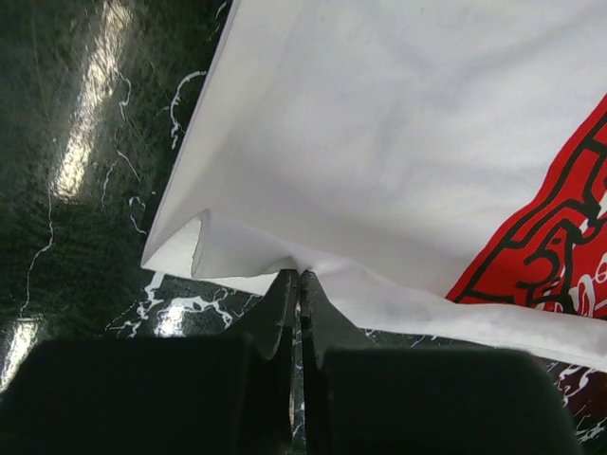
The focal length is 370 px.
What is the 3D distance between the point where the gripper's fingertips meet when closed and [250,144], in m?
0.080

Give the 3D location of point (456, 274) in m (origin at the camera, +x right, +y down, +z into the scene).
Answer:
(0.114, 0.033, 0.278)

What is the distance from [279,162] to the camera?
198 mm

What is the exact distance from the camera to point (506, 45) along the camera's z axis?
19.3cm

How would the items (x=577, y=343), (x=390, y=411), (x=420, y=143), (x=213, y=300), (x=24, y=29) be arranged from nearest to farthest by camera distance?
(x=390, y=411)
(x=24, y=29)
(x=420, y=143)
(x=213, y=300)
(x=577, y=343)

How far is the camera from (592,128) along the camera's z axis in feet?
0.774

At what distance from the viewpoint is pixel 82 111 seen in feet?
0.541

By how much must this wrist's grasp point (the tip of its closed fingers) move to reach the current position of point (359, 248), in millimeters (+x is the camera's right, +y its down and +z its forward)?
(38, -8, 93)

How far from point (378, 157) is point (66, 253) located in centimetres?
17.9

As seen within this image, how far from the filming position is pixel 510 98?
0.689 ft

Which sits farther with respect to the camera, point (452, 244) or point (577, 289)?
point (577, 289)

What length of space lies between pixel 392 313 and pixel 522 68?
0.533 feet

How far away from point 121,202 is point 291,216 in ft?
0.300

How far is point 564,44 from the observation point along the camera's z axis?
20.1cm

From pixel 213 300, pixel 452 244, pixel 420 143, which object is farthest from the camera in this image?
pixel 452 244

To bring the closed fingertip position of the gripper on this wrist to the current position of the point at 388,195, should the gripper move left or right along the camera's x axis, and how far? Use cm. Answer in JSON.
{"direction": "right", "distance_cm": 5.3}

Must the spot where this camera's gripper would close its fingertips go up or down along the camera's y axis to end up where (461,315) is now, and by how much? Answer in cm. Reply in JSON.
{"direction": "down", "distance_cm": 4.2}

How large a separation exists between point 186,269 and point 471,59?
0.644ft

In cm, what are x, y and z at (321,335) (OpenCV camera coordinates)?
(0.4, 2.3, 8.1)

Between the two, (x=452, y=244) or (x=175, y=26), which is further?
(x=452, y=244)

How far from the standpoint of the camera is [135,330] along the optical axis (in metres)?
0.235

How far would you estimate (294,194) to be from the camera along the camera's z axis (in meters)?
0.211

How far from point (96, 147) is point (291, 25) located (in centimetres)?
10.7

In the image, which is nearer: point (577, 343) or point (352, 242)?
point (352, 242)

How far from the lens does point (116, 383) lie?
0.102 feet

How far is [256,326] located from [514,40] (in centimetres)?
20.3

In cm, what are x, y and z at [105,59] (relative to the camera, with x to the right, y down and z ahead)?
(-8.5, -7.4, 15.7)
